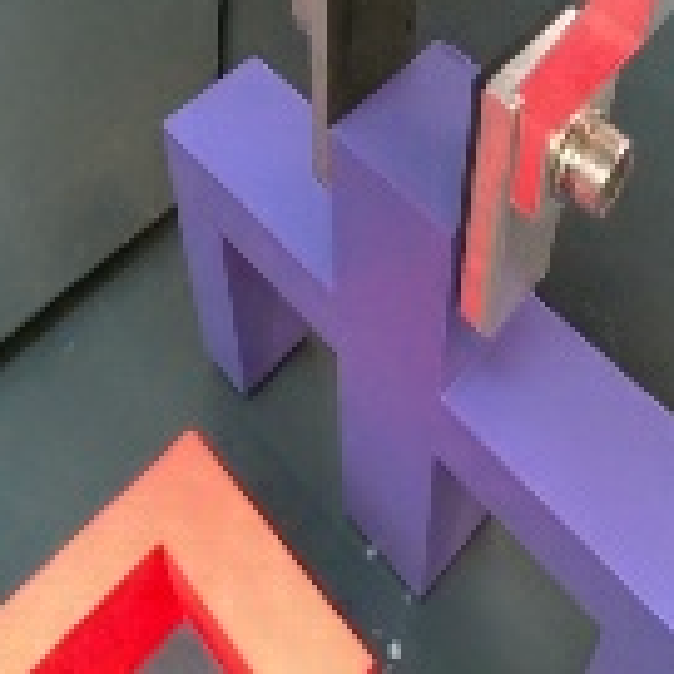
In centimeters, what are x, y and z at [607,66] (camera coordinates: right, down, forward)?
(3.8, -2.9, 10.8)

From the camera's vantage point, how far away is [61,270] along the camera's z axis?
0.853 ft

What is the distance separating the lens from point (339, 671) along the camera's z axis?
0.546 ft

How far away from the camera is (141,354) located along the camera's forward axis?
25.6cm

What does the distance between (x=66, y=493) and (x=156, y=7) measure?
13.2 cm

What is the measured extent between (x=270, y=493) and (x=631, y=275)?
0.364 ft

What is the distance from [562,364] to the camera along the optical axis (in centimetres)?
15.5

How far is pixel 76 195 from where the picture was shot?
263 millimetres

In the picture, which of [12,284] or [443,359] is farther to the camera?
[12,284]

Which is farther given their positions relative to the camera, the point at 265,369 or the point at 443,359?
the point at 265,369

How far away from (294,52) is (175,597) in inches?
5.79

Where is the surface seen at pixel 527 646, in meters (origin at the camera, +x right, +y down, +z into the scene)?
(0.050, 0.061, 0.199)

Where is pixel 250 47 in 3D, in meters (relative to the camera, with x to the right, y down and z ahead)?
(-0.031, -0.079, 0.288)

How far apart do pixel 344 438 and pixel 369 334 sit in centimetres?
3.8

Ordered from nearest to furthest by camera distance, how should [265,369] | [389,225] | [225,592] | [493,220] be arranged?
[493,220] < [389,225] < [225,592] < [265,369]

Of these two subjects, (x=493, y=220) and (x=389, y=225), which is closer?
(x=493, y=220)

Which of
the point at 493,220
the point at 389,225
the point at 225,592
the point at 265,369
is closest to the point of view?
the point at 493,220

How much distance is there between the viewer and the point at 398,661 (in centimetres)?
19.8

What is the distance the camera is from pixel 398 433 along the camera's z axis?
6.80 inches

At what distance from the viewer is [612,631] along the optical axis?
141mm

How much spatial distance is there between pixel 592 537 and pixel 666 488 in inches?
0.68

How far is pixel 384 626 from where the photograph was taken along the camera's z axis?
0.203m

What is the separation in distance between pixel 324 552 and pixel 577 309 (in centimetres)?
8.6
